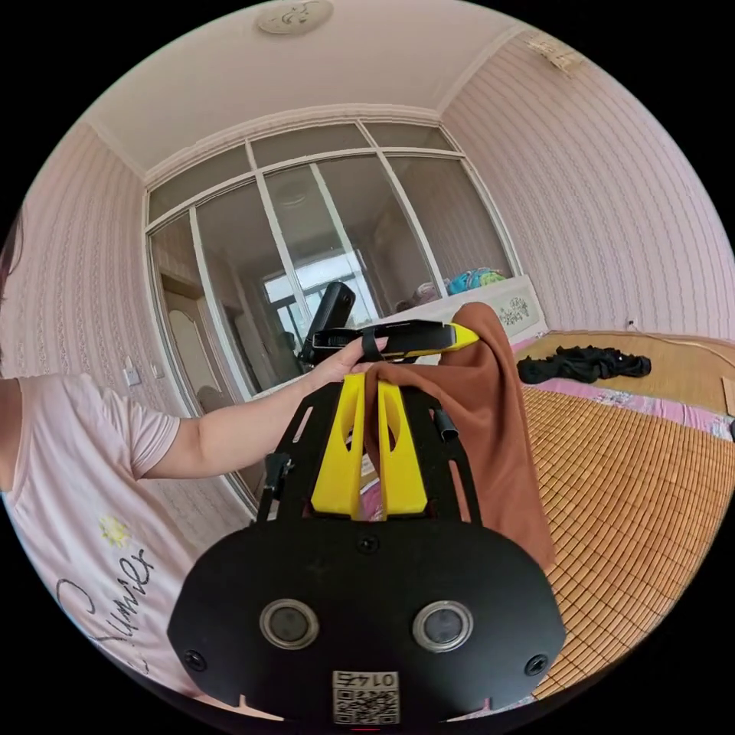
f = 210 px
Which one is more distant from the lens: the spot at pixel column 553, row 364 or the spot at pixel column 483, row 552? Answer in JSON.
Answer:
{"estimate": "spot at pixel column 553, row 364"}
Depth reading at the spot at pixel column 543, row 331 in meters? Answer in JSON.
Answer:
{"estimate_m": 1.37}
What's the depth to the spot at pixel column 432, row 271 in meters? Answer in JSON.
Answer:
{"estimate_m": 1.30}
From this vantage point, how far off is the spot at pixel column 500, row 279 in meters? Answer in JSON.
Answer:
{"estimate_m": 1.38}
How far into the scene is the spot at pixel column 295, row 479, counting from the camera in meters? Answer in JSON.
Answer:
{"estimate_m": 0.07}
Camera-to-spot at pixel column 547, row 317 range in meters? Answer in JSON.
Answer:
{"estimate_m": 1.35}
